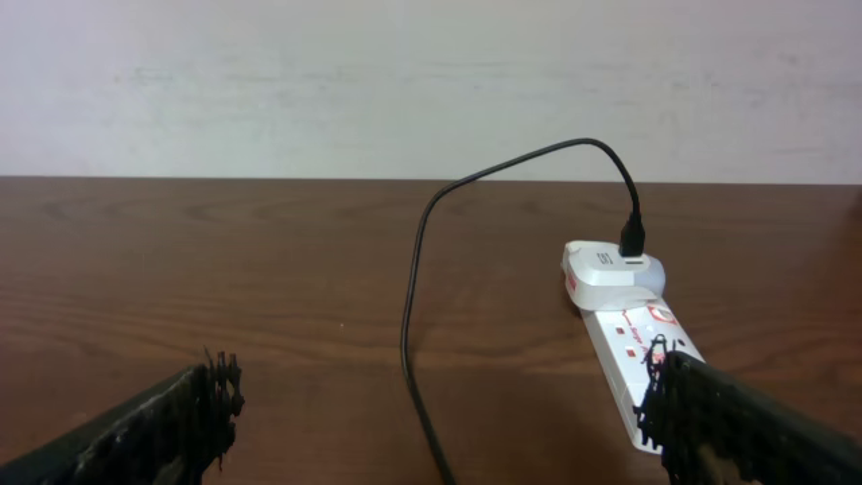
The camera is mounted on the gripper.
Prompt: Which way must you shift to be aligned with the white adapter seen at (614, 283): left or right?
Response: right

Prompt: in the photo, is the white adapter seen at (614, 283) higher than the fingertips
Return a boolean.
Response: True

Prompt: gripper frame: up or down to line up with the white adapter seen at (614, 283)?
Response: Down

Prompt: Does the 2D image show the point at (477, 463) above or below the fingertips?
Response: Below

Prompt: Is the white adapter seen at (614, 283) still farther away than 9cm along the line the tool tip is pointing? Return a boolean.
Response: True

